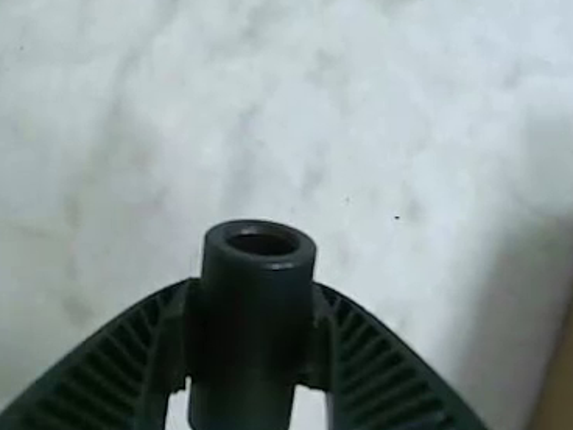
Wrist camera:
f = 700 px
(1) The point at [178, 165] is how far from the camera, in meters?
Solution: Somewhere near 0.182 meters.
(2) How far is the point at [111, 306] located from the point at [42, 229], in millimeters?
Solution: Around 25 millimeters, point to point.
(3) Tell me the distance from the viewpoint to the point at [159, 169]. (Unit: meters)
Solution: Depth: 0.180 meters.
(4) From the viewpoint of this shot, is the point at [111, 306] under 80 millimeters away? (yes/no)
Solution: No
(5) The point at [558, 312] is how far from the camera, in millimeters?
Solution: About 195 millimeters from the camera.
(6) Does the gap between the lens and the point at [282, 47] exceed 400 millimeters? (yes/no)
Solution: No
